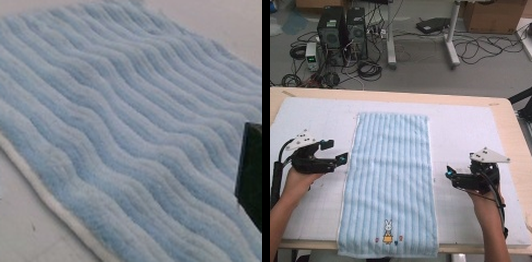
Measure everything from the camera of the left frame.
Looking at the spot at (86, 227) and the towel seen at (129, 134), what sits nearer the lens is the spot at (86, 227).
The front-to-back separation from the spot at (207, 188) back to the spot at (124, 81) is 7 cm.
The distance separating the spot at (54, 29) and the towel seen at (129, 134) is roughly 15 cm.
